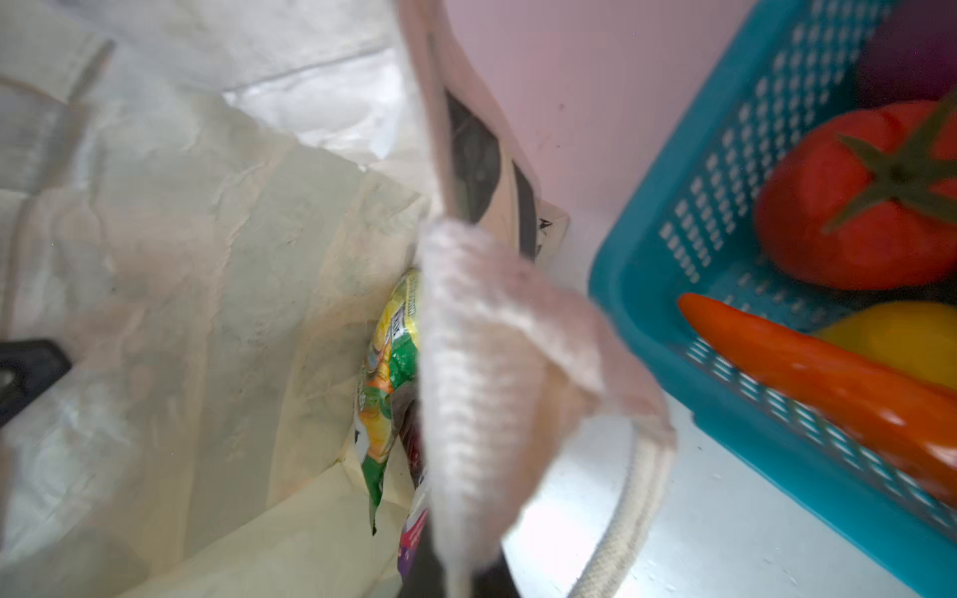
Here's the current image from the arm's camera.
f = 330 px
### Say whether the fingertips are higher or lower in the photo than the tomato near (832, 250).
lower

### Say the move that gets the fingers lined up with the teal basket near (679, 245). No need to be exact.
right: 111 mm / up: 35 mm

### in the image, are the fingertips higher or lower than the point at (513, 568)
higher

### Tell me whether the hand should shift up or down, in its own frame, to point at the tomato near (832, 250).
up

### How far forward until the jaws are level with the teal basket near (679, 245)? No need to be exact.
96 mm

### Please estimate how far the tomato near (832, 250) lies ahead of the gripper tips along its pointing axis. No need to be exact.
71 mm

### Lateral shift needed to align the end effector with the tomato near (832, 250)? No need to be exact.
right: 160 mm

